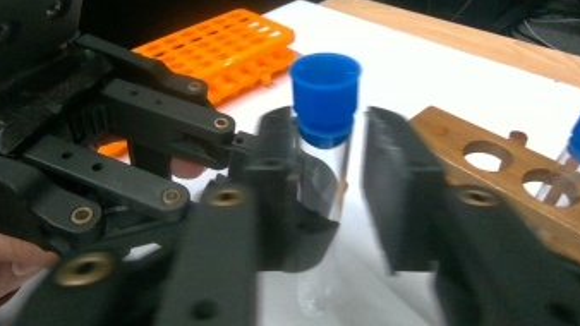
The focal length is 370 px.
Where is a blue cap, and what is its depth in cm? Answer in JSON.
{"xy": [325, 72], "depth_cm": 7.6}
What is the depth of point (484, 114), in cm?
33.6
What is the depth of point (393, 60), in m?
0.43
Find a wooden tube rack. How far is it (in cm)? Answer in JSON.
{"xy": [567, 227], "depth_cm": 14.8}
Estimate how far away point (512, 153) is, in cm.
18.1
